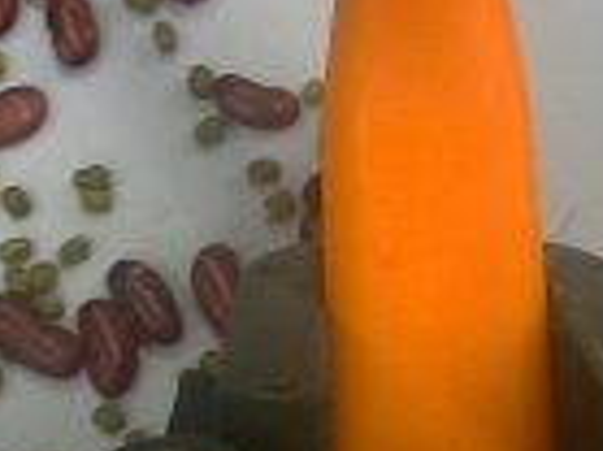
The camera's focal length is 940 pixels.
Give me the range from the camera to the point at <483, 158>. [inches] 3.2 in
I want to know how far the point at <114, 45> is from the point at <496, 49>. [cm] 9.6 cm
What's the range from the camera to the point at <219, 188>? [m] 0.161 m
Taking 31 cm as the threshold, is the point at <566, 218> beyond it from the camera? no
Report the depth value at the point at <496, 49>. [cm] 8.5 cm
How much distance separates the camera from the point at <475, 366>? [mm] 81 mm
